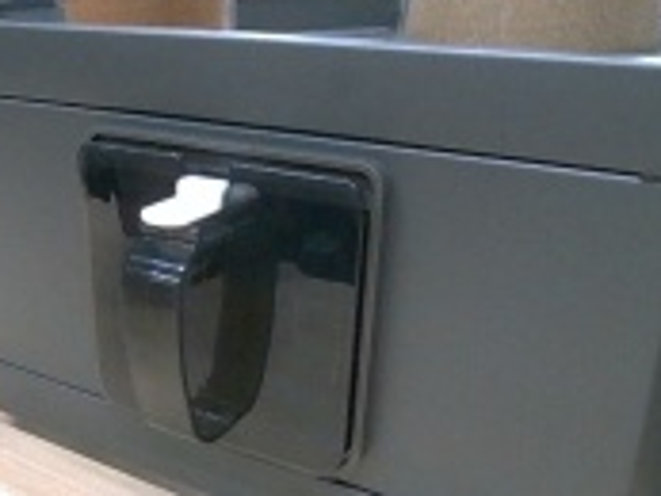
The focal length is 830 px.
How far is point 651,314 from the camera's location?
165 mm

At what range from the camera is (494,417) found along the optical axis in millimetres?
187

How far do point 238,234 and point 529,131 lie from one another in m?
0.064

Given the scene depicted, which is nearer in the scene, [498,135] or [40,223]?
[498,135]

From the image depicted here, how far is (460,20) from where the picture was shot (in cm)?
20.4

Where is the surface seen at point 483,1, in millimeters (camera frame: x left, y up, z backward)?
(-34, 57, -200)

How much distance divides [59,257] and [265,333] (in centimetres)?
7.7

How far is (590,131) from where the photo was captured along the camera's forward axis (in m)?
0.162

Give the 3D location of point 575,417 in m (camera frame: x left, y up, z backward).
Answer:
(-0.050, -0.035, -0.178)

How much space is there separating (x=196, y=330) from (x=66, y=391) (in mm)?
92

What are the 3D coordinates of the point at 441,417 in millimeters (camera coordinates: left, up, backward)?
(-25, -39, -193)

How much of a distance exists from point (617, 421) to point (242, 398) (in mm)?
83

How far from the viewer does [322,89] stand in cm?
18.2

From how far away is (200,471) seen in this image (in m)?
0.234

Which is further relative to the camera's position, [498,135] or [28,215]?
[28,215]

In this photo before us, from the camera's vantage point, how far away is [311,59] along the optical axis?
18.1 cm

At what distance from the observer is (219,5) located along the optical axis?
0.242 meters

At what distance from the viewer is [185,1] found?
233mm

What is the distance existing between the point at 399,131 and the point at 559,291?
0.046m

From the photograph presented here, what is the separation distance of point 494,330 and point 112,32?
0.114 metres
